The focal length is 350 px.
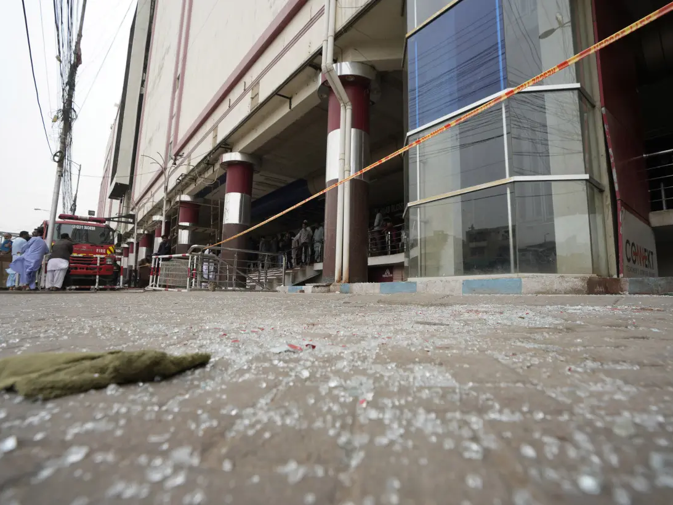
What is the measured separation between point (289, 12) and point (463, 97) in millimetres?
5235

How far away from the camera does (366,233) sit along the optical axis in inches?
255

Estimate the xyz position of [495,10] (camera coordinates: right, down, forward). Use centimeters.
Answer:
(222, -337, 481)

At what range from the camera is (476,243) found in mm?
4533

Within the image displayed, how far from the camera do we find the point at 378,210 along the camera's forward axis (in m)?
13.7

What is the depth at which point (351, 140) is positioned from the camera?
21.7 feet

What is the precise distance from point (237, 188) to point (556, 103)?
8.71 meters

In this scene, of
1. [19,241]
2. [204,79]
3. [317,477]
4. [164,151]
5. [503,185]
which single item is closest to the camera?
[317,477]

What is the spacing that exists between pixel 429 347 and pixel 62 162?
541 inches

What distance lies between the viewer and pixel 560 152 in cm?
442

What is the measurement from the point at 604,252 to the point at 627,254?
0.51 metres

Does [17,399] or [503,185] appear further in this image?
[503,185]

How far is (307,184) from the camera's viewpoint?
13408 millimetres

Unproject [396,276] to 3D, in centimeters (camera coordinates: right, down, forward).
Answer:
(170, 69, 976)

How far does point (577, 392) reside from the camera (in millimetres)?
720

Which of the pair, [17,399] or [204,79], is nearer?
[17,399]

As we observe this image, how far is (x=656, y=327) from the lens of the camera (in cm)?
155

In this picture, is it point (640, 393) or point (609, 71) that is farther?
point (609, 71)

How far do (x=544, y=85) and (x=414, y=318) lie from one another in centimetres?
416

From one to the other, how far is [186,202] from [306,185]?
515 cm

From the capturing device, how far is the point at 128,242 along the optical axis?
26017mm

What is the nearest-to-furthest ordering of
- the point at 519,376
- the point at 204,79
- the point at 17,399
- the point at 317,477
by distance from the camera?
the point at 317,477, the point at 17,399, the point at 519,376, the point at 204,79

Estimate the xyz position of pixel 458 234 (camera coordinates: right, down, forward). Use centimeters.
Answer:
(168, -25, 476)
